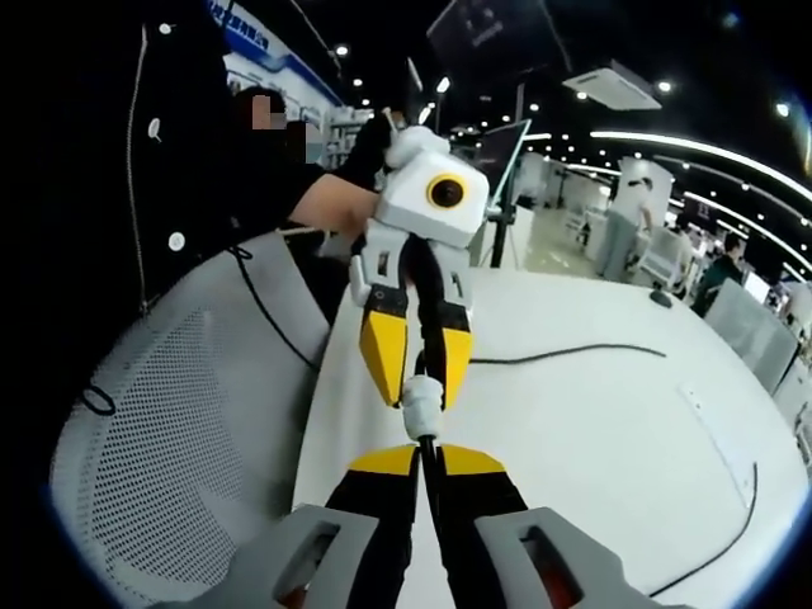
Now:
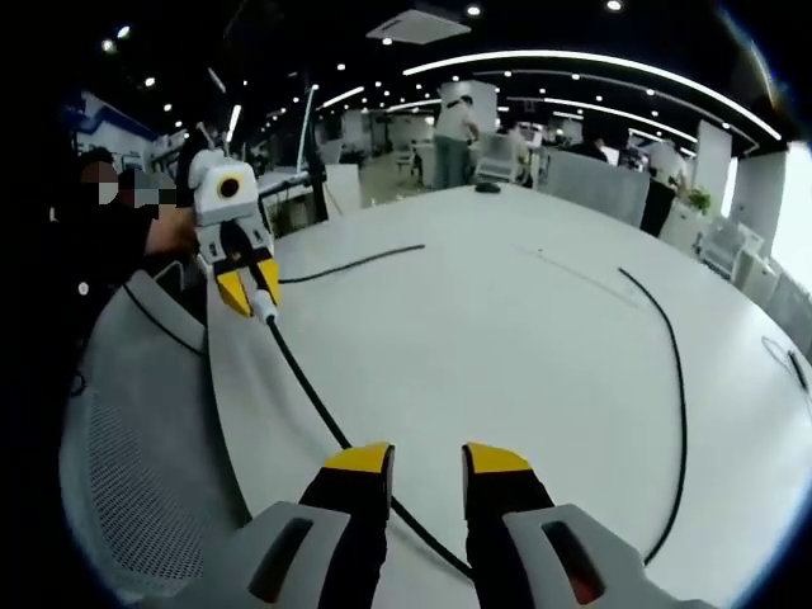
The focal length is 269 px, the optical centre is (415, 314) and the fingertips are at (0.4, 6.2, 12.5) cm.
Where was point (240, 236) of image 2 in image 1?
[430, 269]
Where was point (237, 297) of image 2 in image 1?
[387, 364]
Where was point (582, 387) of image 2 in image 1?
out of view
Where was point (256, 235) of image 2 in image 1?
[455, 281]
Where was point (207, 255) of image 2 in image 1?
[369, 266]
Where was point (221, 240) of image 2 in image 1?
[400, 258]
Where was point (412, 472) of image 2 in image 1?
out of view
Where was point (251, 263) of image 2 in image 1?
[432, 321]
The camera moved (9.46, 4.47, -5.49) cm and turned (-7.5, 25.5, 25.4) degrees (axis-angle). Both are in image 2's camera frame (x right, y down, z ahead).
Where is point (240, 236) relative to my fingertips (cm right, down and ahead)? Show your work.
In image 1: (430, 269)
Lens distortion: too large to triangulate
Depth ≈ 24.0 cm
Right of the camera ≈ -19.1 cm
Down from the camera ≈ -8.5 cm
Offset = (right, down, depth) - fingertips = (-19.1, -8.5, 24.0) - (0.4, 6.2, 12.5) = (-19.5, -14.7, 11.5) cm
Between the fingers? no
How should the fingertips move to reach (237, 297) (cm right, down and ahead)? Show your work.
In image 1: (387, 364)
Lens distortion: large, but it mostly cancels out here
With the camera's turn undone = (387, 364) rotated by (7.5, -25.5, -25.4) degrees = (278, 370)
Shift in y = 370 - 297 = 73 px
Pixels from centre = 370 - 314 = 56 px
Depth = (focal length · move down - pixels from centre · move ahead) / shift = (269 · 4.47 - 56 · (-5.49)) / 73 = (1202.43 - (-307.44)) / 73 = 1509.87 / 73 = 20.7 cm
Right of the camera ≈ -16.2 cm
Down from the camera ≈ -1.5 cm
Offset = (right, down, depth) - fingertips = (-16.2, -1.5, 20.7) - (0.4, 6.2, 12.5) = (-16.6, -7.7, 8.2) cm
Between the fingers? no
